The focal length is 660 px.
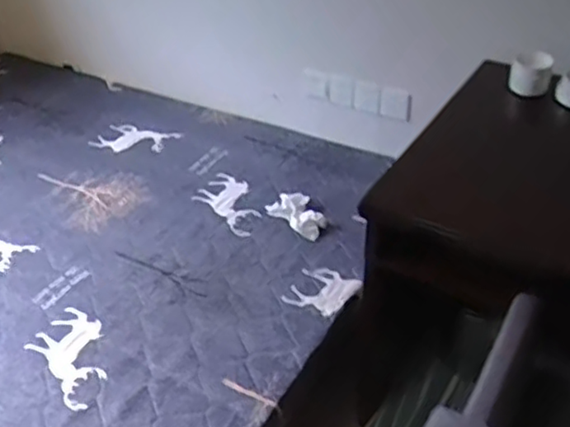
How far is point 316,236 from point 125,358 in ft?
1.992

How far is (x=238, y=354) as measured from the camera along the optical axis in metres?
1.494

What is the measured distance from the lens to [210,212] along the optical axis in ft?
6.384

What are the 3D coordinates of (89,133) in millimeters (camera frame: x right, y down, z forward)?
(-677, -276, 2299)

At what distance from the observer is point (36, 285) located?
1703 mm

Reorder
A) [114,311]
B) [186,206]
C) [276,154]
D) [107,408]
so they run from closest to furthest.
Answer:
[107,408]
[114,311]
[186,206]
[276,154]

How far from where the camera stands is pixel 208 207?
1966 millimetres

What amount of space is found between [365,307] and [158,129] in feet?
3.557

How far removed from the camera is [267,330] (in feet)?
5.097

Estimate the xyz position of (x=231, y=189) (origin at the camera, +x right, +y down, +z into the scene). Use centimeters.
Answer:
(-16.3, -7.4, 201.5)

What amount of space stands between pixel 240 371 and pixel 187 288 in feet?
1.059

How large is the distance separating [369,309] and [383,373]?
33.3 cm

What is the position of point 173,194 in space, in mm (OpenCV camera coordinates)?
(-340, -59, 2023)

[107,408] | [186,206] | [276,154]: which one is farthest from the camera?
[276,154]

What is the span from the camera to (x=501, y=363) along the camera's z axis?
128.4cm

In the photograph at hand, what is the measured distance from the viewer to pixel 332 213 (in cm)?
210.2

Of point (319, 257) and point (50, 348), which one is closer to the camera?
point (50, 348)

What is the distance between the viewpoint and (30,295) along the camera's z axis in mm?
1676

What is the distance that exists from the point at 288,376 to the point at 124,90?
155.0cm

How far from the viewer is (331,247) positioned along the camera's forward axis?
177.6 centimetres

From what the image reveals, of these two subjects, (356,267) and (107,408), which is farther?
(356,267)

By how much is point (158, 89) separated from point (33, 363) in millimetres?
1368
